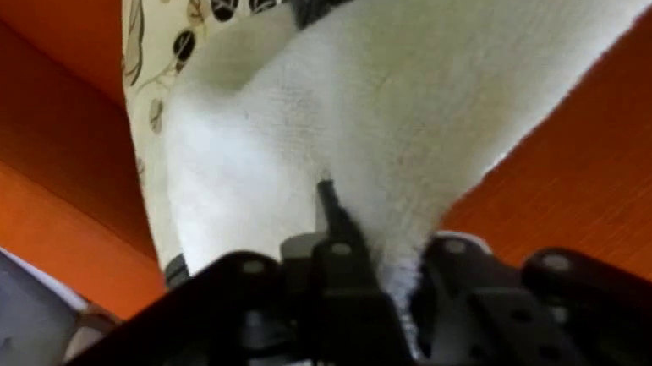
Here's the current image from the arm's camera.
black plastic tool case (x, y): no black plastic tool case visible
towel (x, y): (x=318, y=111)
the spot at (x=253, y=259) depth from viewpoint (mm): 122
